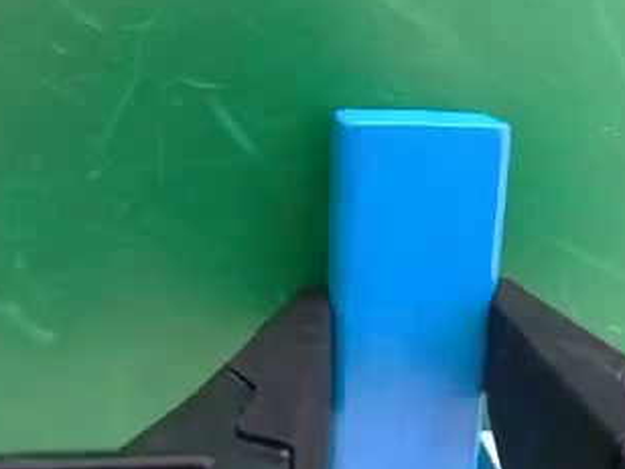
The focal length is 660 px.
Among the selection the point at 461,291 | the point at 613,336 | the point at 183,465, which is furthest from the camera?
the point at 613,336

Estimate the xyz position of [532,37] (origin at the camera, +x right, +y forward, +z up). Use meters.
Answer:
(0.035, 0.101, 0.031)

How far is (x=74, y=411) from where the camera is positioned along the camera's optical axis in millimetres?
114

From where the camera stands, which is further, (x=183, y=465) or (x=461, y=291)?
(x=461, y=291)

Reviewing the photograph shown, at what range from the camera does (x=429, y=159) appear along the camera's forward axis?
8.7cm

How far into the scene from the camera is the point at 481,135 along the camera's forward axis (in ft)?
0.285

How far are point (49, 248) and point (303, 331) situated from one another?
4.5 cm

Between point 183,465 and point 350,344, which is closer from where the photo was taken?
point 183,465

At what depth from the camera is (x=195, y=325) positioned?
0.111 meters

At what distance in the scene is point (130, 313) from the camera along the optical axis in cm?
11.0

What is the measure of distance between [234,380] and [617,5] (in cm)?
8.1

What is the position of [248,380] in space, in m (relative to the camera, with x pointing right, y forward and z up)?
(-0.007, 0.074, -0.016)

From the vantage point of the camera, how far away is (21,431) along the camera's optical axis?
115 mm

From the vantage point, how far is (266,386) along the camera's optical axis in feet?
0.236

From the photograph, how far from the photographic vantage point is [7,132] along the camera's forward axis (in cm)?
10.1

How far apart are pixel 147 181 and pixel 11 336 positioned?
0.034 m

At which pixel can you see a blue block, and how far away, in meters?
(414, 333), 0.095 meters
